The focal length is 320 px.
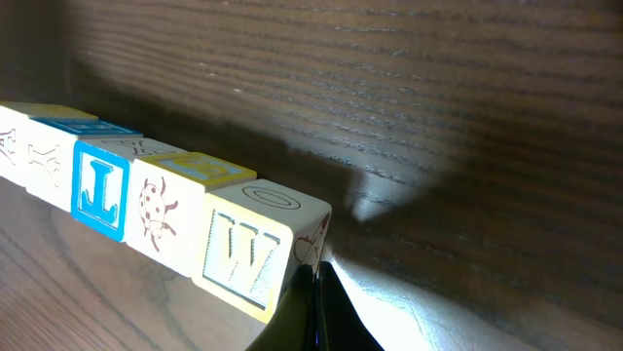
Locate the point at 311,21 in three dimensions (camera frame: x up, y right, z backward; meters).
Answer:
(0.049, 0.001, -0.101)

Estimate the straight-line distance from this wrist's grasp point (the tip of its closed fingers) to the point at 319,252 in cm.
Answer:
1.4

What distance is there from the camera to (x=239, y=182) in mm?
105

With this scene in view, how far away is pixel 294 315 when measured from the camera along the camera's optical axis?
2.61 inches

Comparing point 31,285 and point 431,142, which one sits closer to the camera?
point 431,142

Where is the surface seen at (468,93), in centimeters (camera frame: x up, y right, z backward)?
(2.2, 4.3, -8.5)

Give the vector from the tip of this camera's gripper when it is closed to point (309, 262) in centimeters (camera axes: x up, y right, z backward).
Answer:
(0.8, 0.0, -0.1)

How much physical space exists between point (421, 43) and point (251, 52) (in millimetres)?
58

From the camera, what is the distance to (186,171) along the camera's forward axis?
0.320 ft

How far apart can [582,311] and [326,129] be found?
0.09 m

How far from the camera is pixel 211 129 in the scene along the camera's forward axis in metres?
0.12

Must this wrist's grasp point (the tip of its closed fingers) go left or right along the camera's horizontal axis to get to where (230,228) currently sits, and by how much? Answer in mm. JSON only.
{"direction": "left", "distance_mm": 21}

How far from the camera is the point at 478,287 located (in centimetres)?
9.0

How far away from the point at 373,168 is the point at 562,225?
0.05 metres

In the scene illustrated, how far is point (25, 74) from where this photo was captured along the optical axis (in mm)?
176

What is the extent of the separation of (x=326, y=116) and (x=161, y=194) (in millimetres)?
57

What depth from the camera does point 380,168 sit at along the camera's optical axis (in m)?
0.10

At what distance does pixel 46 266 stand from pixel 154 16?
171mm

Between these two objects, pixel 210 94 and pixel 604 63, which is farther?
pixel 210 94

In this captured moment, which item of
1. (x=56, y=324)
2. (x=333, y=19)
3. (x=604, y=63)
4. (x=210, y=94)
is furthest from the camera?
(x=56, y=324)

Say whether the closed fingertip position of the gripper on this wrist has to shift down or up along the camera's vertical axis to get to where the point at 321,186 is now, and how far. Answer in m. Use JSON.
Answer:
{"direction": "up", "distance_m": 0.031}

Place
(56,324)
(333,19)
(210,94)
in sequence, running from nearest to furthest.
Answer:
(333,19) → (210,94) → (56,324)

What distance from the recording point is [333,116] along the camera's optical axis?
102 mm

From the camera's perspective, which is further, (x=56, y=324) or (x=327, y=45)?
(x=56, y=324)

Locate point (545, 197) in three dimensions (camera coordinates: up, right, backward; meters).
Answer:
(-0.006, 0.061, -0.080)

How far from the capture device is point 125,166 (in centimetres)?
10.0

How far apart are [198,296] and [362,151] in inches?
3.90
